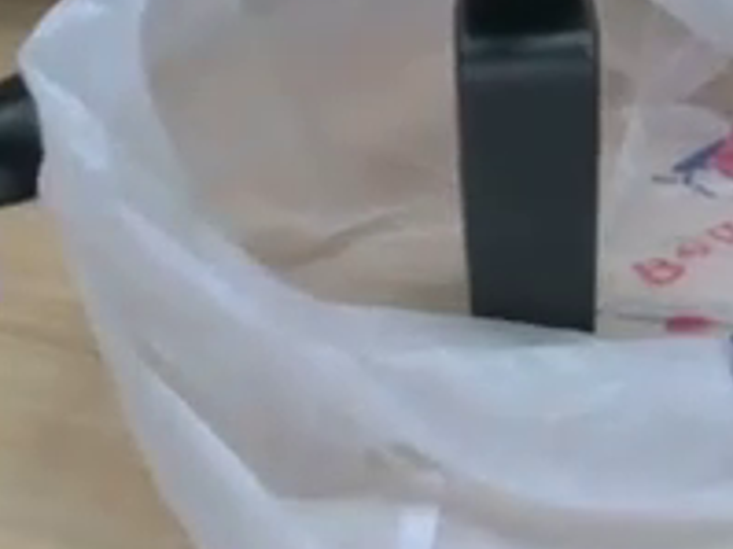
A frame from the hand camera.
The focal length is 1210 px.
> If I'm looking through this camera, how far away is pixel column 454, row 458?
Maybe 10.6 inches.
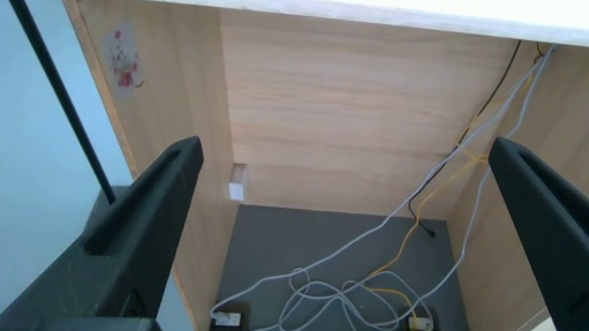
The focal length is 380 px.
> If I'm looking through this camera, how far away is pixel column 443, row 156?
Maybe 44.4 inches.
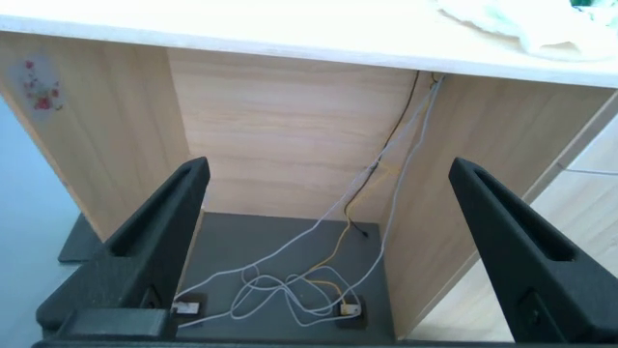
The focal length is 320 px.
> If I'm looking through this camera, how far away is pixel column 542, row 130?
Maybe 20.4 inches.
